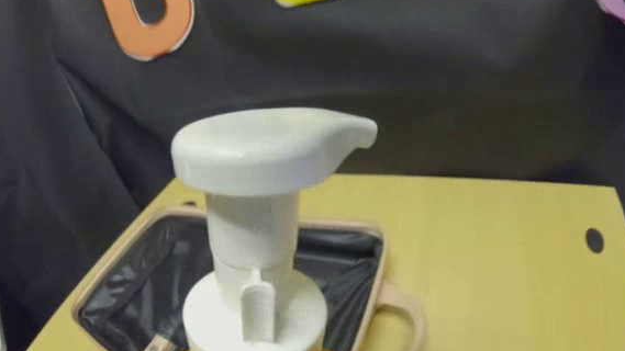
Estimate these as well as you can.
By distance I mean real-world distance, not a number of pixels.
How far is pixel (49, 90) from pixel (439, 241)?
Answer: 85.8 cm
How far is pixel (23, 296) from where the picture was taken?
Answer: 90.9 cm
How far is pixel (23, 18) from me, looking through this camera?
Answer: 54.0 cm
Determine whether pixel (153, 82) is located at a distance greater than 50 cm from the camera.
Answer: yes
